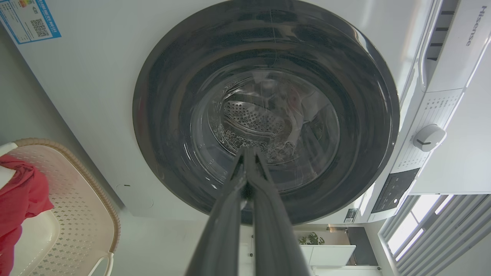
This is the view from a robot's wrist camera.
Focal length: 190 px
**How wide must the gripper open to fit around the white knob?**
2 inches.

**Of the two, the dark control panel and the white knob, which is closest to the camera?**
The white knob.

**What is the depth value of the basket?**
14 inches.

